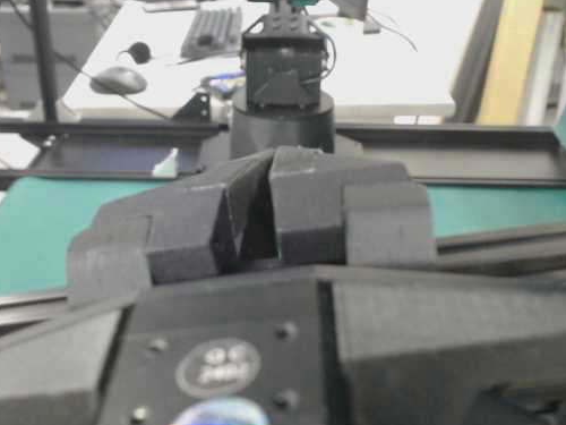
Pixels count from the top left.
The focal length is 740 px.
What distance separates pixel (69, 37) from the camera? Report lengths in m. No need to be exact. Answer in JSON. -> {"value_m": 2.2}
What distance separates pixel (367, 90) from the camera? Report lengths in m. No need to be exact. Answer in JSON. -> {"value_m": 1.2}
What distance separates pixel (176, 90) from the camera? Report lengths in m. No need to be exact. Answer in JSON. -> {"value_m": 1.0}
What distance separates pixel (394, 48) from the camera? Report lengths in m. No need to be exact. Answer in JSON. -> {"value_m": 1.5}
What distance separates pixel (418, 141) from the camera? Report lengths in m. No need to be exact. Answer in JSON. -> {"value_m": 0.9}
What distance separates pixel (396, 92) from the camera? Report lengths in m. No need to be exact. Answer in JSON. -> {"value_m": 1.2}
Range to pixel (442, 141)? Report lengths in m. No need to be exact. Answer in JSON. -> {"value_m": 0.9}
